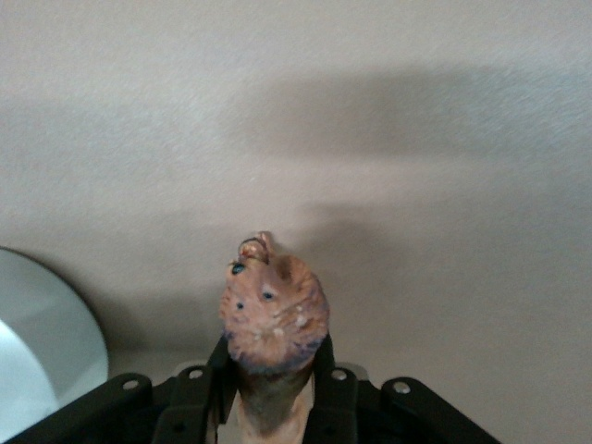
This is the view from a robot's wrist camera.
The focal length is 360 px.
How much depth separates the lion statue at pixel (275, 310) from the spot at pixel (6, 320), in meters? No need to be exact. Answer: 0.04
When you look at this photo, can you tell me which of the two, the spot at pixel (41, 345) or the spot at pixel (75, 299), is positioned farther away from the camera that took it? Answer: spot at pixel (75, 299)
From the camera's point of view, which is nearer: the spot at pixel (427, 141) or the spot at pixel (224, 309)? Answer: spot at pixel (224, 309)
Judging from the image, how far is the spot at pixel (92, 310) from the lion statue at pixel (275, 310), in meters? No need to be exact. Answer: 0.12
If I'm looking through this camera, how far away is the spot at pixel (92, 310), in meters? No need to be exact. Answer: 0.18
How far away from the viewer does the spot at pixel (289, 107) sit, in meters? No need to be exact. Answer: 0.15
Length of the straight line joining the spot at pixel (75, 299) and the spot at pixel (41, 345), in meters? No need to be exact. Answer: 0.03
